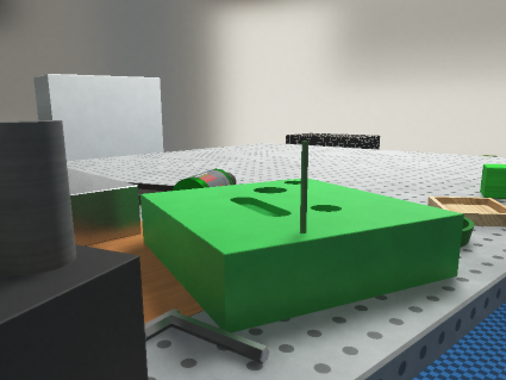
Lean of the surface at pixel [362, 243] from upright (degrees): 0
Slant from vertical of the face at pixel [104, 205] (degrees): 0
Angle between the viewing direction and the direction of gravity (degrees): 79
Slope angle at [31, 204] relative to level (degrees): 90
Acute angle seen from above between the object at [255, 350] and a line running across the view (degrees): 34
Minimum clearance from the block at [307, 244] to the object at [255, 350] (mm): 6
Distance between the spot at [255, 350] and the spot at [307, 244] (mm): 79
